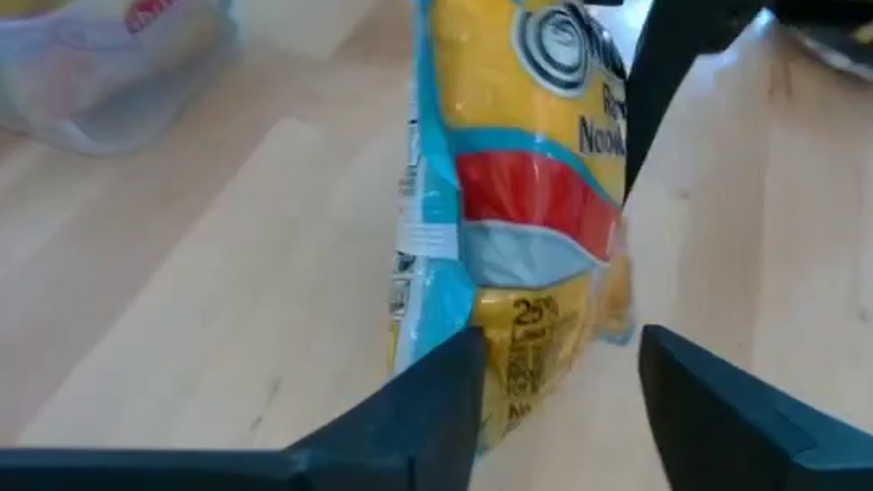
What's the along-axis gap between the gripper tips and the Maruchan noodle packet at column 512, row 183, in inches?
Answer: I'd say 0.4 in.
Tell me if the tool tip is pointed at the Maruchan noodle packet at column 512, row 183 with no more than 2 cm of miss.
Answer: No
